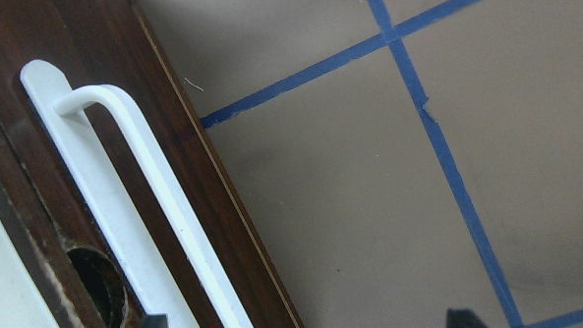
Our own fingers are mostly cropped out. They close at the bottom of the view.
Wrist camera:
the white handle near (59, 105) camera range ... 0.207 metres
the white handle side-to-side offset from the gripper axis ... left 0.108 metres
tool-frame up/down offset to the white handle ... up 0.077 metres
